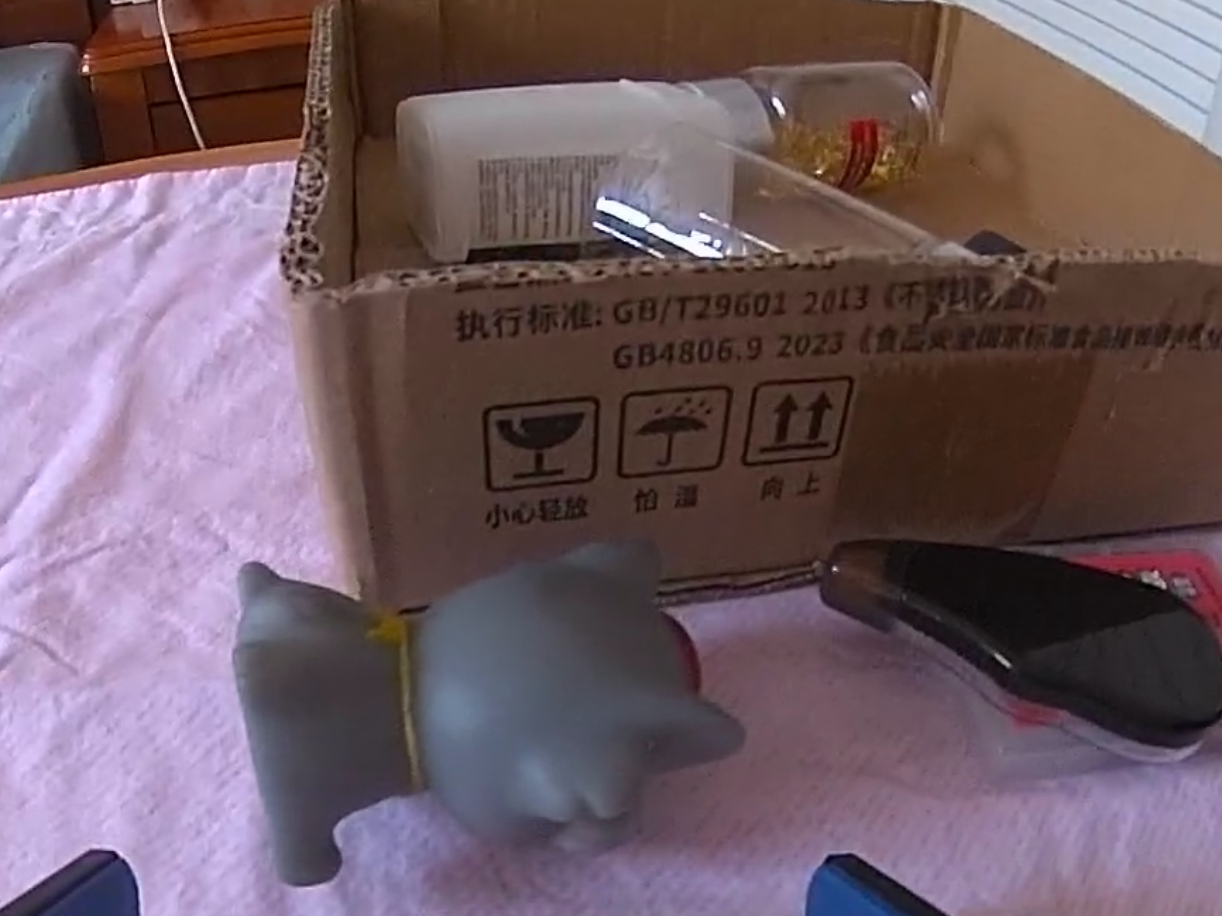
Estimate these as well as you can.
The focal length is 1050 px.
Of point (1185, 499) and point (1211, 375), point (1185, 499) is lower.
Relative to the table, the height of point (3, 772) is 0 millimetres.
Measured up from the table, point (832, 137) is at 38 millimetres.
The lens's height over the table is 159 millimetres.
